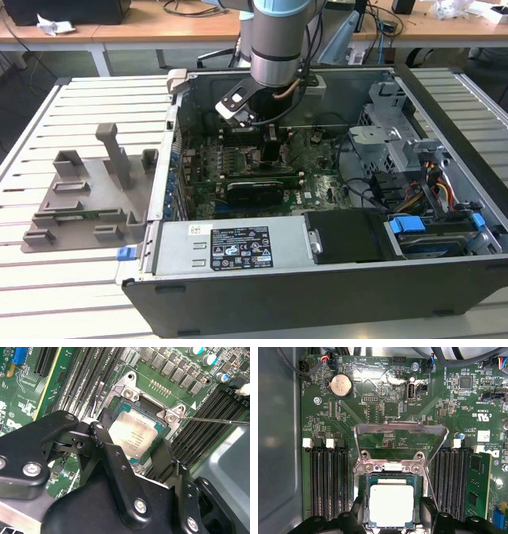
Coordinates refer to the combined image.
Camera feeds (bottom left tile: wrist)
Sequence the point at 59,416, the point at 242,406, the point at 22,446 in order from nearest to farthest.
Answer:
the point at 22,446, the point at 59,416, the point at 242,406

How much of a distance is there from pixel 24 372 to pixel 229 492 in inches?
8.37

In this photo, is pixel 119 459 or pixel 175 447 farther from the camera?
pixel 175 447

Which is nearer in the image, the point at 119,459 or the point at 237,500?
the point at 119,459

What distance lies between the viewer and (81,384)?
0.137 metres

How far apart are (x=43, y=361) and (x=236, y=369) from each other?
165 mm

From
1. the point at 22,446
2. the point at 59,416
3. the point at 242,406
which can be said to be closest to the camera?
the point at 22,446

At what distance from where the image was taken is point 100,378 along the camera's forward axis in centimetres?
13.6

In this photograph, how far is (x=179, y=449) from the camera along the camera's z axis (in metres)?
0.169

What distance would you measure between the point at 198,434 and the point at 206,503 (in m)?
0.080

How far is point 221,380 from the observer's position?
0.132 meters

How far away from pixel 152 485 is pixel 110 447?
0.033m

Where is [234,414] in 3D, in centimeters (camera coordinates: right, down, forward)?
(10.9, -2.5, 15.2)

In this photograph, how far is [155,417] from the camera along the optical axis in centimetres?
15.0

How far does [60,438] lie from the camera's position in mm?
96

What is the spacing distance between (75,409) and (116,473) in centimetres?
9.6

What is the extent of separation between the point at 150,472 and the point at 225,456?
0.082 meters

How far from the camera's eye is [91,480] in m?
0.074

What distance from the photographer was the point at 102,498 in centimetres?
6.6

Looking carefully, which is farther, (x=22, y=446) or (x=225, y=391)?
(x=225, y=391)

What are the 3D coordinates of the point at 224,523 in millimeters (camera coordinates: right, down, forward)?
(58, 49, 88)

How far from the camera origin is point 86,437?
104 mm

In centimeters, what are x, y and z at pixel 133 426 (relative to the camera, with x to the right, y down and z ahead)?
(0.9, -1.3, 14.9)
